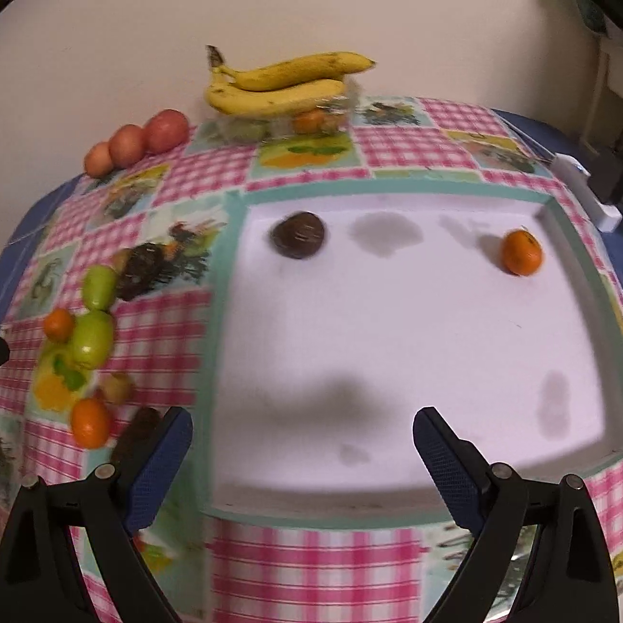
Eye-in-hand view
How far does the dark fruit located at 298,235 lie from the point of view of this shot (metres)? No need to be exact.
The dark fruit located at 298,235 appears at a camera distance of 0.19 m.
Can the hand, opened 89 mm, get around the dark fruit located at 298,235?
Yes.
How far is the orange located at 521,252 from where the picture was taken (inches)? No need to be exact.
The orange located at 521,252 has a depth from the camera of 6 in.
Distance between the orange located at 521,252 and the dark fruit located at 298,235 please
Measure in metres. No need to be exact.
The segment joining the orange located at 521,252 and the dark fruit located at 298,235 has a length of 0.16 m.
